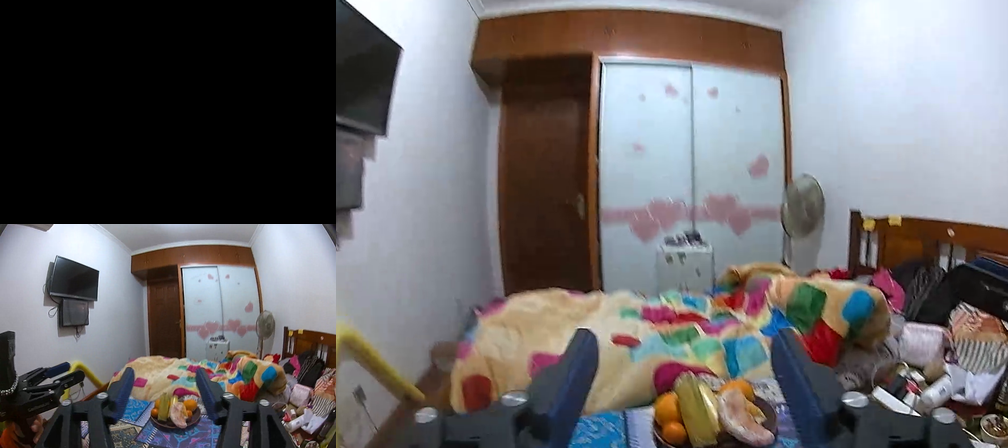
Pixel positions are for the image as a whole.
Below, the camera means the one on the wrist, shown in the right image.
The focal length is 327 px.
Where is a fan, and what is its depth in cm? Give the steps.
Position in the image: (802, 206)
Edge pixels: (794, 178), (808, 234)
Size in pixels = √((808 - 794)² + (234 - 178)²) = 58 px
Physical size ≈ 37.7 cm
Depth = focal length · physical size / size in pixels = 327 · 37.7 / 58 = 212.6 cm
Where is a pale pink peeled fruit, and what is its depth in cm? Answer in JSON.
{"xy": [741, 417], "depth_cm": 40.9}
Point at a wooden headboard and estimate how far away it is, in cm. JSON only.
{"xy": [966, 241], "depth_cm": 103.5}
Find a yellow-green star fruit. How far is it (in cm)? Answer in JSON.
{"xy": [697, 410], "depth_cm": 41.7}
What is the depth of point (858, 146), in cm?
171.8
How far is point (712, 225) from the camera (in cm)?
243.9
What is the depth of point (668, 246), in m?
2.130
